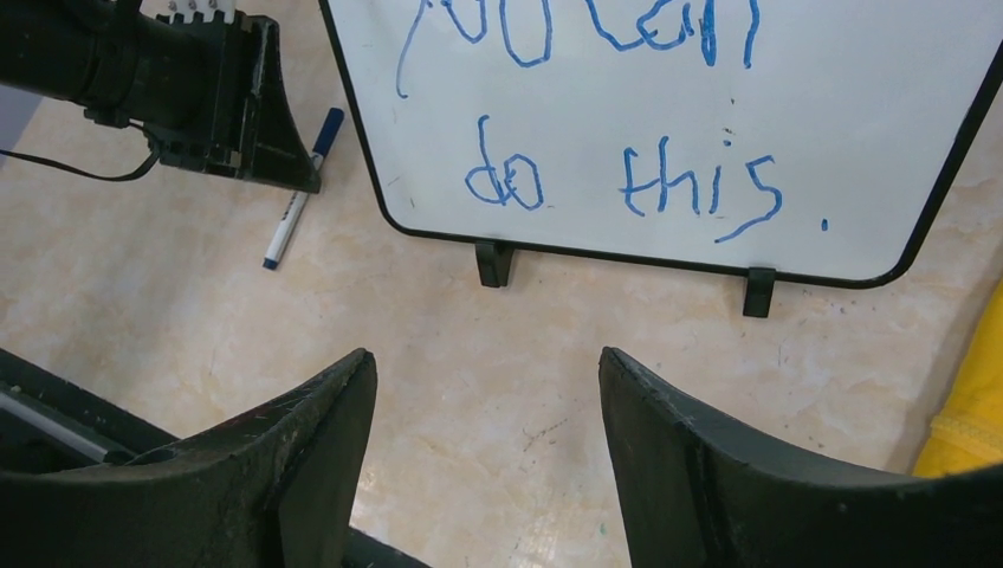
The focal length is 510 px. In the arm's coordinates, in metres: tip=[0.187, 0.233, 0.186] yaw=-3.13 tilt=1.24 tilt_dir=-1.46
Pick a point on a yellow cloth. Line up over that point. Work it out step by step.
Yellow cloth: pixel (963, 449)
Spot straight below the gripper: (572, 420)
Gap right in the image ≈ 0.181 m
Gap up in the image ≈ -0.020 m
Image right, in the arm's axes = (cos(yaw), sin(yaw)) = (cos(-3.13), sin(-3.13)) = (-1.000, -0.012)
Image up, in the arm's axes = (-sin(yaw), cos(yaw)) = (0.012, -1.000)
Move = gap right · image right + gap up · image up = 0.181 · (-1.000, -0.012) + (-0.020) · (0.012, -1.000) = (-0.181, 0.018) m
Target = tip + move = (0.187, 0.233) + (-0.181, 0.018) = (0.006, 0.251) m
Length of the move = √((-0.181)² + 0.018²) = 0.182 m
Lined up to begin with (within 0.02 m)? 0.182 ≥ 0.02, so no
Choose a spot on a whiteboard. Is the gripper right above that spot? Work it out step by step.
Whiteboard: pixel (725, 135)
Spot straight below the gripper: (572, 420)
Gap right in the image ≈ 0.090 m
Gap up in the image ≈ 0.116 m
Image right, in the arm's axes = (cos(yaw), sin(yaw)) = (cos(-3.13), sin(-3.13)) = (-1.000, -0.012)
Image up, in the arm's axes = (-sin(yaw), cos(yaw)) = (0.012, -1.000)
Move = gap right · image right + gap up · image up = 0.090 · (-1.000, -0.012) + 0.116 · (0.012, -1.000) = (-0.089, -0.117) m
Target = tip + move = (0.187, 0.233) + (-0.089, -0.117) = (0.098, 0.116) m
Length of the move = √((-0.089)² + (-0.117)²) = 0.147 m
Lined up (within 0.02 m)? 0.147 ≥ 0.02, so no
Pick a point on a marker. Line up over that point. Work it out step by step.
Marker: pixel (336, 115)
Spot straight below the gripper: (572, 420)
Gap right in the image ≈ -0.178 m
Gap up in the image ≈ 0.244 m
Image right, in the arm's axes = (cos(yaw), sin(yaw)) = (cos(-3.13), sin(-3.13)) = (-1.000, -0.012)
Image up, in the arm's axes = (-sin(yaw), cos(yaw)) = (0.012, -1.000)
Move = gap right · image right + gap up · image up = -0.178 · (-1.000, -0.012) + 0.244 · (0.012, -1.000) = (0.181, -0.242) m
Target = tip + move = (0.187, 0.233) + (0.181, -0.242) = (0.368, -0.009) m
Length of the move = √(0.181² + (-0.242)²) = 0.302 m
Lined up to begin with (within 0.02 m)? 0.302 ≥ 0.02, so no
